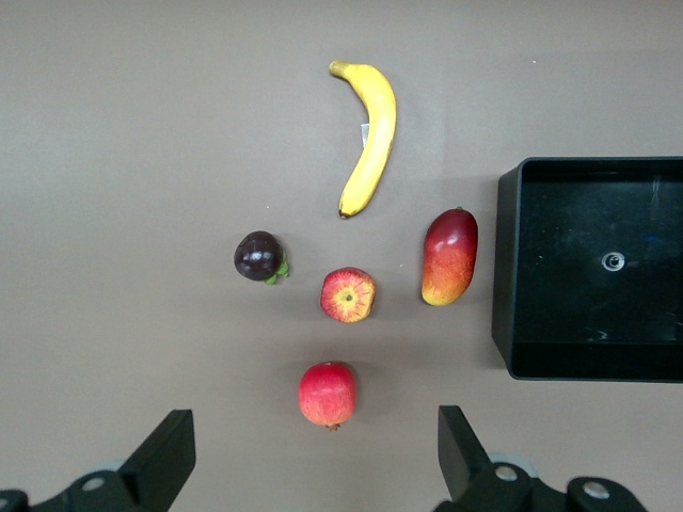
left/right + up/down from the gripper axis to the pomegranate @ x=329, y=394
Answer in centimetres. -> left by 0.9 centimetres, down by 13.0 centimetres
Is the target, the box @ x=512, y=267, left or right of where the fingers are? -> right
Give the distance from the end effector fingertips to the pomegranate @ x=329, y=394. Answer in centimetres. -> 35.5 centimetres
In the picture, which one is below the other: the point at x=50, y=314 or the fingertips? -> the fingertips
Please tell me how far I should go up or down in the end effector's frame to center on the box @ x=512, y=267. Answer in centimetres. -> up by 3.3 centimetres
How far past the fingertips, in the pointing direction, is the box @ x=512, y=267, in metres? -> 0.262 metres
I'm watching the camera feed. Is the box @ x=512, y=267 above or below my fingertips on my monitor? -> above
